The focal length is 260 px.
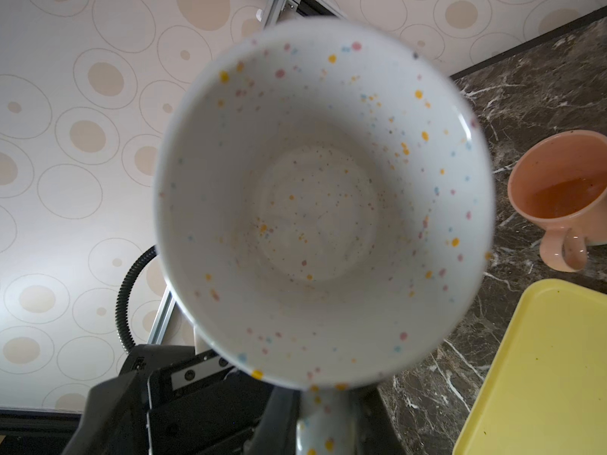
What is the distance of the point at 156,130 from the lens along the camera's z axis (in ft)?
1.898

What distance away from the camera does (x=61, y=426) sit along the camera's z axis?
2.029 ft

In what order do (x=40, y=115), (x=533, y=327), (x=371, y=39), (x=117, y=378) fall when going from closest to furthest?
(x=371, y=39), (x=117, y=378), (x=533, y=327), (x=40, y=115)

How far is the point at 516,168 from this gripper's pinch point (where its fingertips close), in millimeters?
316

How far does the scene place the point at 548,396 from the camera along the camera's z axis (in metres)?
0.252

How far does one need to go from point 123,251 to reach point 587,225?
0.769 m

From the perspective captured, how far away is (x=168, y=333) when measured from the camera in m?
0.655

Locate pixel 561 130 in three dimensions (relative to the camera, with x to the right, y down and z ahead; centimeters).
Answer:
(35.6, -12.5, 31.6)

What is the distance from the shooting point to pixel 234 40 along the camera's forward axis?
0.578 meters

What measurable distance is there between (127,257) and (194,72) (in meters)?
0.409

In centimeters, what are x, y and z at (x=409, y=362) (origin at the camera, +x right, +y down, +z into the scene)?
(2.8, 3.3, 6.5)

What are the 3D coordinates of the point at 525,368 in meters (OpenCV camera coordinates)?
(0.262, 0.156, 0.277)

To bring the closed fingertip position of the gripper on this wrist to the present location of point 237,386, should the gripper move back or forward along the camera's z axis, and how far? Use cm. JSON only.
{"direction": "forward", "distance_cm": 7.1}

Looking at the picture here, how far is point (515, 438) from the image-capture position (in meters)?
0.267

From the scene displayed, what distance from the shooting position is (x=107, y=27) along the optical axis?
53.0cm

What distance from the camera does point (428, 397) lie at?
1.258ft

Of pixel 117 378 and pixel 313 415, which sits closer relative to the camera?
pixel 313 415

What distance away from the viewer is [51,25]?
0.512m

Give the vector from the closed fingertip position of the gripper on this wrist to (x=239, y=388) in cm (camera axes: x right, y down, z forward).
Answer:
(-4.7, 4.5, 7.0)

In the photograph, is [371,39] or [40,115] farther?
[40,115]

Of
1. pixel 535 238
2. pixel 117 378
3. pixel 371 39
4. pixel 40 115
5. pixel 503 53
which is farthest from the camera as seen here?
pixel 40 115

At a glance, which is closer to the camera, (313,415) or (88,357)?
(313,415)

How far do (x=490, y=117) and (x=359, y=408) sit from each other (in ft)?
1.774

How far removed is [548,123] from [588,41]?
113 millimetres

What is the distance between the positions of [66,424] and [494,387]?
85.9 centimetres

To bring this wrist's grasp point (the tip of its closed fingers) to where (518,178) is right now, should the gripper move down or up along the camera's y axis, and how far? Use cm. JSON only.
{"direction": "up", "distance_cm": 10.2}

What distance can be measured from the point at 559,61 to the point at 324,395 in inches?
21.41
